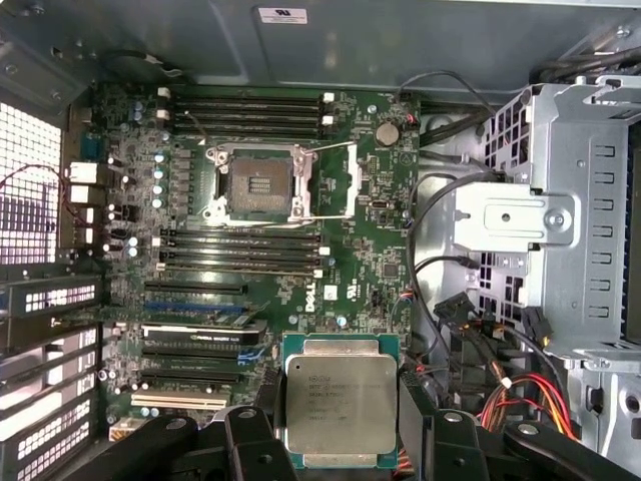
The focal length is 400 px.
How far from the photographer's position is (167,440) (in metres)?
0.092

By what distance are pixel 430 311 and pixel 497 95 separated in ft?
0.679

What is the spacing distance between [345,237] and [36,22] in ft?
0.894

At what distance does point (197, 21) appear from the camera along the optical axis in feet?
0.879

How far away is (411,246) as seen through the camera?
35.2 cm

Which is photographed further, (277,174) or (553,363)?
(277,174)

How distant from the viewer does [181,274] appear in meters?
0.365

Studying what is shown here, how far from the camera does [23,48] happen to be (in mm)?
252

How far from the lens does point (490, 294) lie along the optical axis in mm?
343

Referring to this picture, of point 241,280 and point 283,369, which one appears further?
point 241,280

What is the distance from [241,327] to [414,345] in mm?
169

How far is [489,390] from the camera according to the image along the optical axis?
0.281 m

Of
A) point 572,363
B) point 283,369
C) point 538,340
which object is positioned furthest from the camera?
point 538,340

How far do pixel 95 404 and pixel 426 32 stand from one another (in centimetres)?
41.3

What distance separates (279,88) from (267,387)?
300mm

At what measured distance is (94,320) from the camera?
0.340 m

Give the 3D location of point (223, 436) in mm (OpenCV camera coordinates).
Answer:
(-24, 48, 101)

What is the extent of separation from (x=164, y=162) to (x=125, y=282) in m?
0.116

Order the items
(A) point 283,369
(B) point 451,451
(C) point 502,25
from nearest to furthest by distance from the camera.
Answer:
(B) point 451,451 < (A) point 283,369 < (C) point 502,25

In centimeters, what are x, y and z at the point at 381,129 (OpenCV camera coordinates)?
(5.7, -10.7, 36.0)

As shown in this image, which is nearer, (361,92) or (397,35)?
(397,35)

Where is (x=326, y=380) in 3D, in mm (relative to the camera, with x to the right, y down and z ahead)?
(3, 51, 153)

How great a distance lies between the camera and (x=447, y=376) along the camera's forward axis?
12.65 inches
